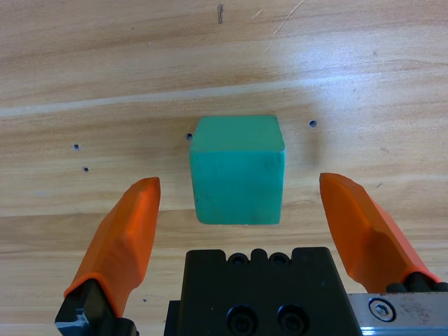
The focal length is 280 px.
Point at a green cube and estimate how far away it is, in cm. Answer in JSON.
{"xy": [238, 169], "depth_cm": 11.5}
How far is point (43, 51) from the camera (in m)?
0.136
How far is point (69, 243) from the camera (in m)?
0.210
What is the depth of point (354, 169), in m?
0.159
